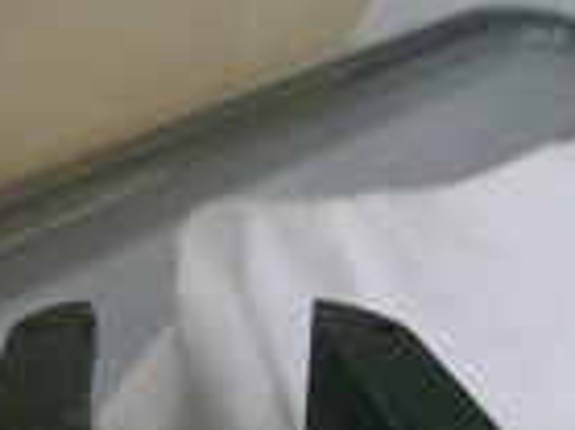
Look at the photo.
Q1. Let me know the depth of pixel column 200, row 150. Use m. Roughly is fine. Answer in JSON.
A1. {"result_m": 0.19}

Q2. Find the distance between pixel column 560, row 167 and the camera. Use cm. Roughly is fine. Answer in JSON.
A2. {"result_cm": 19}

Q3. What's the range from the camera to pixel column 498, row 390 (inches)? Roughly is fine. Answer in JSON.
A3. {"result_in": 6}

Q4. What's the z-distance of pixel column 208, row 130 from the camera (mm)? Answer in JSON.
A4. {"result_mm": 190}

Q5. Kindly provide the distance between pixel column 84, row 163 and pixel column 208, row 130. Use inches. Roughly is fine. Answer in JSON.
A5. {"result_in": 1}

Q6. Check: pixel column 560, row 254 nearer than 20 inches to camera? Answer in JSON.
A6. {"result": true}

